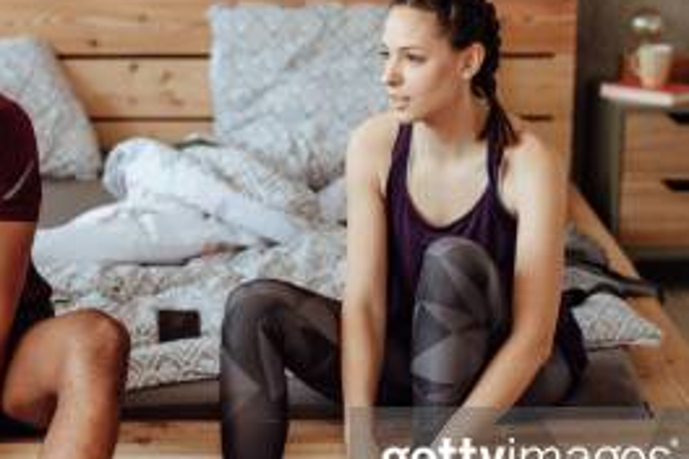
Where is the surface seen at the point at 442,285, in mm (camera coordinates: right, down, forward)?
(134, 77, 2817)

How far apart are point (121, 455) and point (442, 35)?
784 millimetres

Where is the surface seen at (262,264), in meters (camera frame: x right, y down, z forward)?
(-0.15, 0.06, 3.65)

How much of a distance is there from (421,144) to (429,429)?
0.41 meters

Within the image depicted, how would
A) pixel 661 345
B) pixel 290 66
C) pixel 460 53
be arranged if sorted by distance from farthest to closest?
pixel 290 66 → pixel 661 345 → pixel 460 53

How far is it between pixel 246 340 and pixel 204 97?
1887mm

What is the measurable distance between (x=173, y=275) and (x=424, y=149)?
0.82 m

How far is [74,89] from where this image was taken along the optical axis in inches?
185

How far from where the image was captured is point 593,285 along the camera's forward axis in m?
3.57

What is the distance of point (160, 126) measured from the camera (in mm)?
4745

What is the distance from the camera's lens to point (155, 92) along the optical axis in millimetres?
4719

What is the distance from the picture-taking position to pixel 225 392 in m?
2.92

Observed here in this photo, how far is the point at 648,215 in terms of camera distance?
463 centimetres

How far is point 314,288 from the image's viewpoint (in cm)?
351

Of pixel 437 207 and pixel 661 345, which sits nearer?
pixel 437 207

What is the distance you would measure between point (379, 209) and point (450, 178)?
110 mm

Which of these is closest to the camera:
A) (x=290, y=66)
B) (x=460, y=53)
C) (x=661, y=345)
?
(x=460, y=53)

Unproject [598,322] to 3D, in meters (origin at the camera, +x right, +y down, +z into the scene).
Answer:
(0.41, 0.15, 3.31)

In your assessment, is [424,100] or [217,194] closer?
[424,100]

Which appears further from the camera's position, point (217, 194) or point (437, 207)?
point (217, 194)

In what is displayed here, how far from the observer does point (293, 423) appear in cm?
308

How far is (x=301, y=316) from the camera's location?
294 centimetres

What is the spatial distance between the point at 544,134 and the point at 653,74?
0.96 ft
